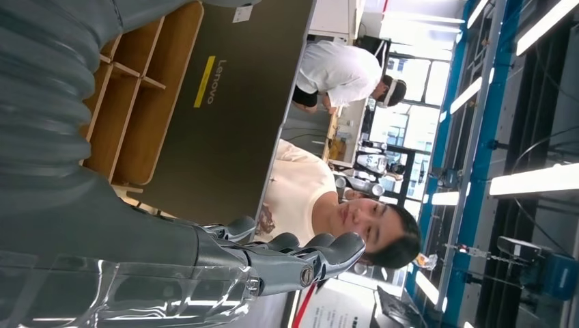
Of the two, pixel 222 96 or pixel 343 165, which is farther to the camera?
pixel 343 165

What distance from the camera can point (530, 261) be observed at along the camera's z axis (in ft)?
5.99

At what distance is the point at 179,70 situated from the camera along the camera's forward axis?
11.69 inches

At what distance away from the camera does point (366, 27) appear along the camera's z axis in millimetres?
2833

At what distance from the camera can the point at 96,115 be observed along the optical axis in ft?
0.81

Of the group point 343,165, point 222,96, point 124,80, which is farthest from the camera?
point 343,165

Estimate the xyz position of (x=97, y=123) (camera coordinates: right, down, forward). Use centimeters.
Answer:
(-17.7, -4.1, 27.0)

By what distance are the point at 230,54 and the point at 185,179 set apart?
17.2 cm

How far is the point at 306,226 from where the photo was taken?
0.87 meters

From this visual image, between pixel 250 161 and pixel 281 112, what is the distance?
63 millimetres

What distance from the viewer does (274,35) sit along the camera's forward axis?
34.7 cm

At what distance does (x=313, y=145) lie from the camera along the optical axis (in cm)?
281.3

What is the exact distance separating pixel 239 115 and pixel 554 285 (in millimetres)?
2238

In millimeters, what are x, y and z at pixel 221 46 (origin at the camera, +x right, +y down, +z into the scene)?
(-91, -165, 396)

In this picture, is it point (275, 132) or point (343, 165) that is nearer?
point (275, 132)

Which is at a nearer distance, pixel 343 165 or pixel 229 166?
pixel 229 166

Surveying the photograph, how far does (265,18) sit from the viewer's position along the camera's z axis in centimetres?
36.3

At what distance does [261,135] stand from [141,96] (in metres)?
0.13

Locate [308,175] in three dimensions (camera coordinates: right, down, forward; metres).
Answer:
(0.061, 0.022, 0.898)

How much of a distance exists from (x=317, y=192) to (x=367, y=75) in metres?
1.45

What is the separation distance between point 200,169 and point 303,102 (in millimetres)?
2174

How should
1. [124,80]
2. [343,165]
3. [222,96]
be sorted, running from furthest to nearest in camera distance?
[343,165]
[222,96]
[124,80]

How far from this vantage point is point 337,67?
204.8 cm
